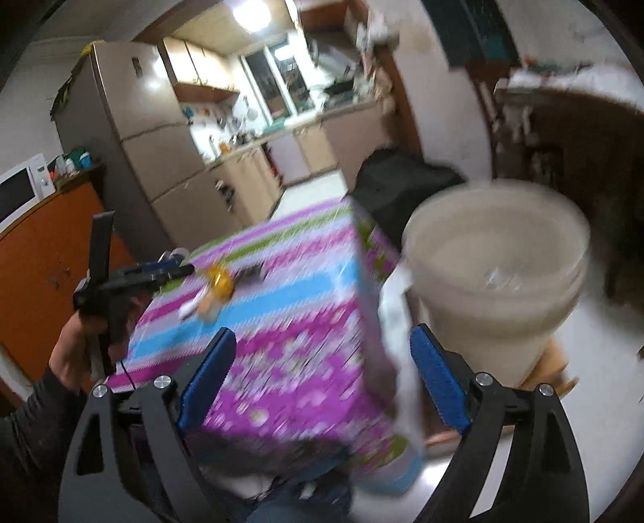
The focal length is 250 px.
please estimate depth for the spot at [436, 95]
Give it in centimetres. The spot at [436, 95] sits about 113.5 centimeters away.
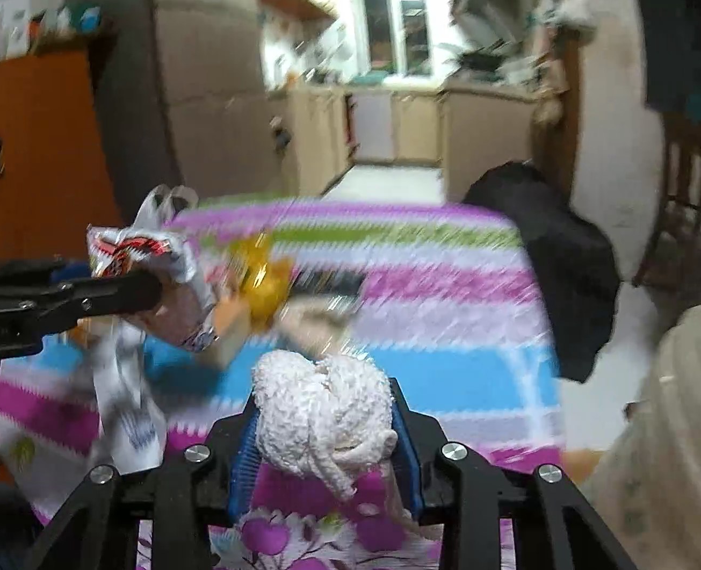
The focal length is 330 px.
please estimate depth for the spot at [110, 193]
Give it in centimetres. The spot at [110, 193] sits about 82.5 centimeters away.
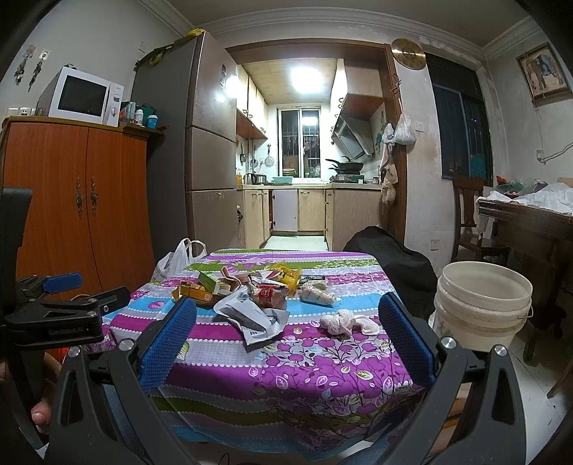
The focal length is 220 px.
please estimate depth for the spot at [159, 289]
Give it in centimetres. The spot at [159, 289] sits about 47.3 centimeters away.
